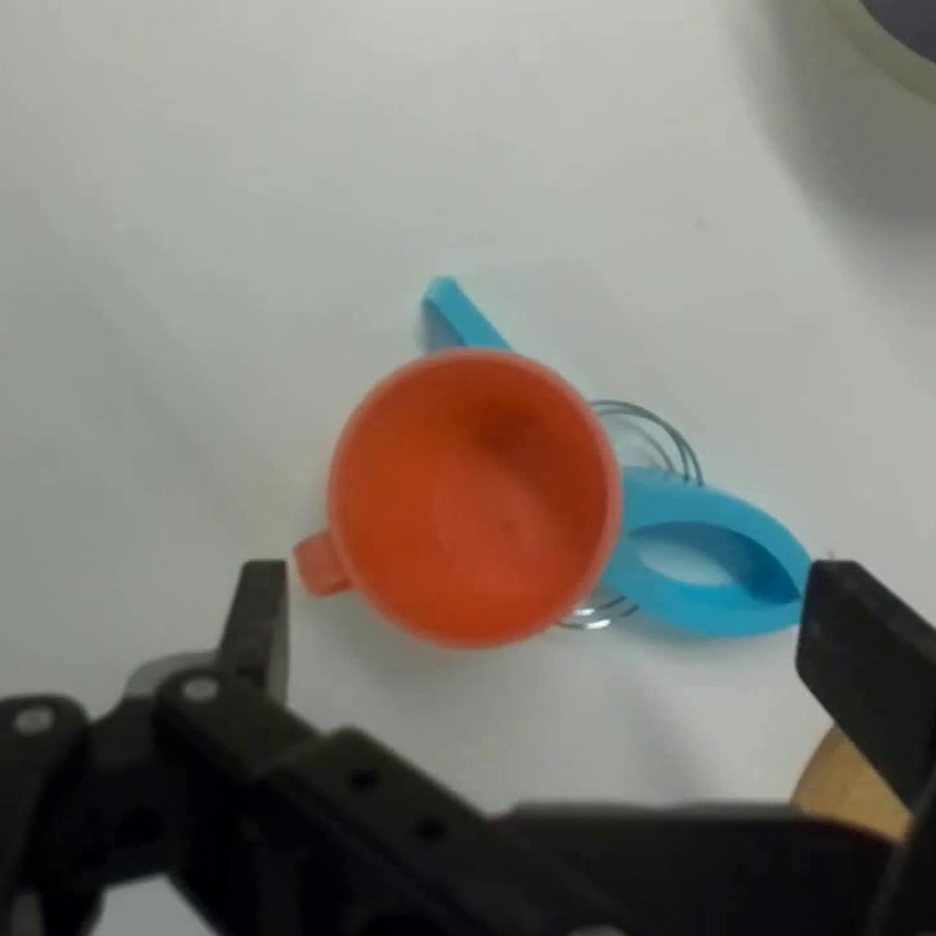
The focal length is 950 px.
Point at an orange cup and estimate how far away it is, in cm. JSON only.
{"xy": [476, 492], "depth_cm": 22.5}
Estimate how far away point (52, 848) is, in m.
0.091
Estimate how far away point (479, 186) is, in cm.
24.0
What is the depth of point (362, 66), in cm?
23.4
